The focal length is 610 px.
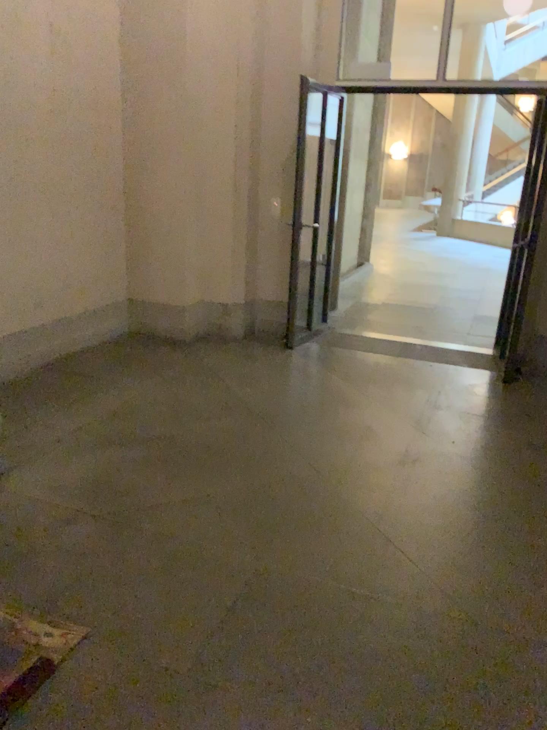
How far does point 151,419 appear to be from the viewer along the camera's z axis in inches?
142

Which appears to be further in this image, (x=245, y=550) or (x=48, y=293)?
(x=48, y=293)

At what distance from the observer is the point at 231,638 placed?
199cm

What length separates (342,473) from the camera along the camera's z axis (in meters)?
3.10

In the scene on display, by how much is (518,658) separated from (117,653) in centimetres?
129

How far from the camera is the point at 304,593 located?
222 centimetres

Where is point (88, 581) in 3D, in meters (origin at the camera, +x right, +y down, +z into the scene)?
(-0.68, 0.80, 2.21)

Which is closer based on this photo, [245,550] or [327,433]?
[245,550]

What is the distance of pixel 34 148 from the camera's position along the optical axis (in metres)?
3.97

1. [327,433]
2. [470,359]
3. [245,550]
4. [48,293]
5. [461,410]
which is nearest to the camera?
[245,550]

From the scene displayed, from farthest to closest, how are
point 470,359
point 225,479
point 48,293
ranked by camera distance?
point 470,359, point 48,293, point 225,479

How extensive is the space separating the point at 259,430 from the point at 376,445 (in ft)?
2.21

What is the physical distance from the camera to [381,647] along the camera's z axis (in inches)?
78.2

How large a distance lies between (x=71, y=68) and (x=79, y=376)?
7.16 ft

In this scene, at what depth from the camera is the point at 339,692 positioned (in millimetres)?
1807

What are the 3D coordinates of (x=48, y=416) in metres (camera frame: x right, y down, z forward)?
(-1.33, 0.31, 3.58)

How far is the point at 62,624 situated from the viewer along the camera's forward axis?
2.00 metres

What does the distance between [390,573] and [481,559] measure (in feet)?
1.34

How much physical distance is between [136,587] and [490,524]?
1549 millimetres

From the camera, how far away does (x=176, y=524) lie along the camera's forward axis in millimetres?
2592

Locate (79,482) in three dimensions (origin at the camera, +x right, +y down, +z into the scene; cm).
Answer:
(-92, 56, 288)

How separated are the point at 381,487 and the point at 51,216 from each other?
2920 mm
